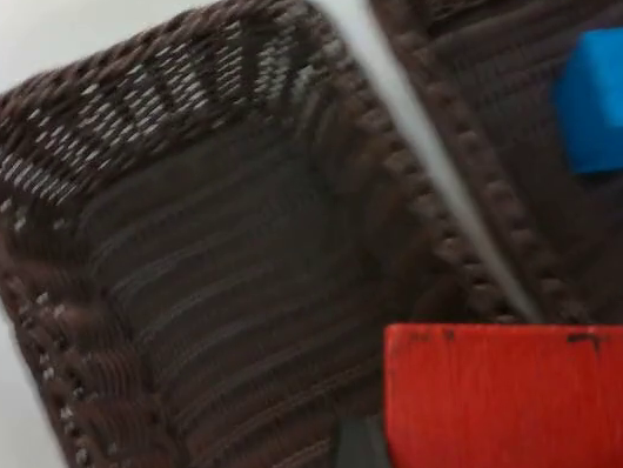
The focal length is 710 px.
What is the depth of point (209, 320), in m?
0.349
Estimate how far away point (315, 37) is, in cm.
33.8
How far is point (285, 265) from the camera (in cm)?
35.6
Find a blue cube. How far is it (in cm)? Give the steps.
Position in the image: (598, 89)
Edge pixels: (598, 31), (598, 171)
Apparent size = 171 - 31 = 140 px
Real size: about 6.4 cm
Depth = focal length * real size / apparent size = 710 * 6.4 / 140 = 32.5 cm
